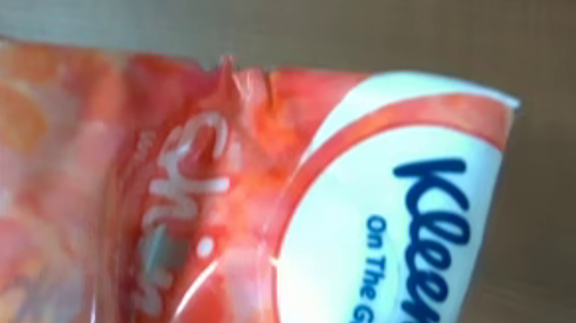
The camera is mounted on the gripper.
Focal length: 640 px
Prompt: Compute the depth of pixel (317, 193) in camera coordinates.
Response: It's roughly 72 mm from the lens.

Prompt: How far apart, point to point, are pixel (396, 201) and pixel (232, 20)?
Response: The distance is about 176 mm.

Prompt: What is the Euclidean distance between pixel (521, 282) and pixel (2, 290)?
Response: My estimate is 182 mm.

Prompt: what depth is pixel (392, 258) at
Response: Close to 70 mm.

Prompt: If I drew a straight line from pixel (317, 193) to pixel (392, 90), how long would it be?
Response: Best guess: 14 mm.

